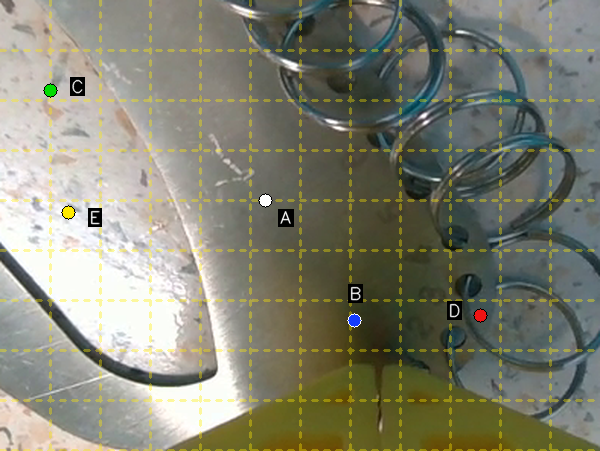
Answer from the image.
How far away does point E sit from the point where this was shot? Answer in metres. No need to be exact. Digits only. 0.10
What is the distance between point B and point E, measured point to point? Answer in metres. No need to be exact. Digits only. 0.05
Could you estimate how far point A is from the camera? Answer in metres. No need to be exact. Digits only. 0.09
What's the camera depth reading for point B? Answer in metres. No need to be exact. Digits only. 0.10
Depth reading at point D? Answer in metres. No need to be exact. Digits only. 0.10
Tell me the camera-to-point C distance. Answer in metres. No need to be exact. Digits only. 0.09
